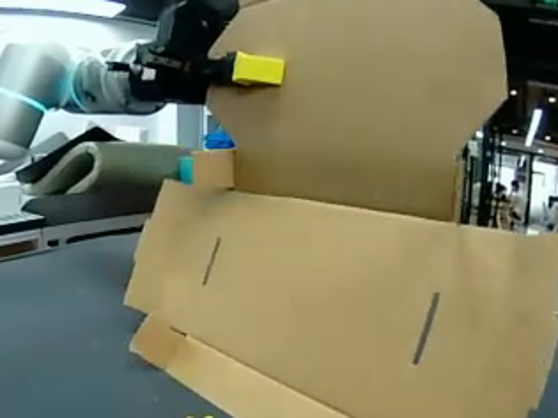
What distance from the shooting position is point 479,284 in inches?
7.45

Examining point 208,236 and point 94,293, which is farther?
point 94,293

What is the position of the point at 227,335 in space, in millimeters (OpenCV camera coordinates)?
(-39, 99, 278)

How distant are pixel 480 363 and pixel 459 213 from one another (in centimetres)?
9.1

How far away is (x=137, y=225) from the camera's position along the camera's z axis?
2249 mm

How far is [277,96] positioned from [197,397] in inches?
9.88

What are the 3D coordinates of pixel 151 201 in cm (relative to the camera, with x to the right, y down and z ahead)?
(-76.7, -6.0, 217.0)

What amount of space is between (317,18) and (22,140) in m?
0.372

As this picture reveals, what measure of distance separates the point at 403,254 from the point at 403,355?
2.44 inches

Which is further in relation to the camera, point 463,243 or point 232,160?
point 232,160

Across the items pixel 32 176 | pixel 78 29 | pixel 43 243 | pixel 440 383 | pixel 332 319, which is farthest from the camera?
pixel 78 29

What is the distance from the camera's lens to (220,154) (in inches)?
12.95

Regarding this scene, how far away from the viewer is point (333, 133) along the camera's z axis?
0.272m

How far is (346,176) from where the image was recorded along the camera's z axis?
10.61 inches

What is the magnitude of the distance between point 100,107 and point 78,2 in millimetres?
3055

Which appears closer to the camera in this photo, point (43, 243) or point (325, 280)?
point (325, 280)

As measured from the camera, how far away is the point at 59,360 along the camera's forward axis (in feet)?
0.899

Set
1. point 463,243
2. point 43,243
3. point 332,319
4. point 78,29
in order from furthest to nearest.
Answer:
point 78,29, point 43,243, point 332,319, point 463,243

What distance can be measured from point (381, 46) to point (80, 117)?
334.7 centimetres

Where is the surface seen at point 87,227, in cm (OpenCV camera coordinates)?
(-111.1, 8.4, 197.2)

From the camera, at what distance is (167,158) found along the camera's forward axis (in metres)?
2.164

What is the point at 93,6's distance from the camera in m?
2.684

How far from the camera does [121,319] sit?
1.244 ft
